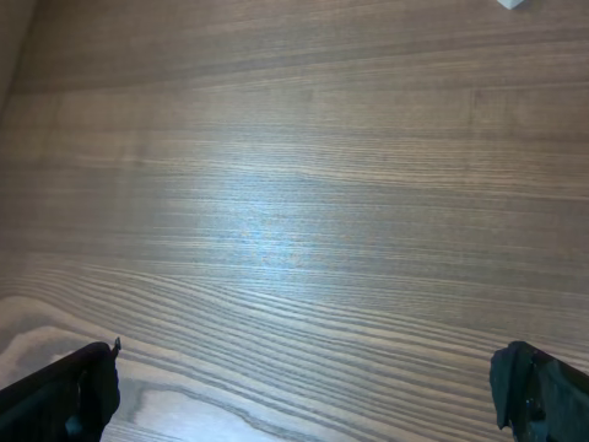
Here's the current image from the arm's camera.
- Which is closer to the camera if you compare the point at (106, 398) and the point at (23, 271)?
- the point at (106, 398)
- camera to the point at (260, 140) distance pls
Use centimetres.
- 43.5 cm
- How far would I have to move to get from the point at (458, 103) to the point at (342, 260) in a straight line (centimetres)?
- 18.7 cm
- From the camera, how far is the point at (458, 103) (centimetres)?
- 37.5 cm
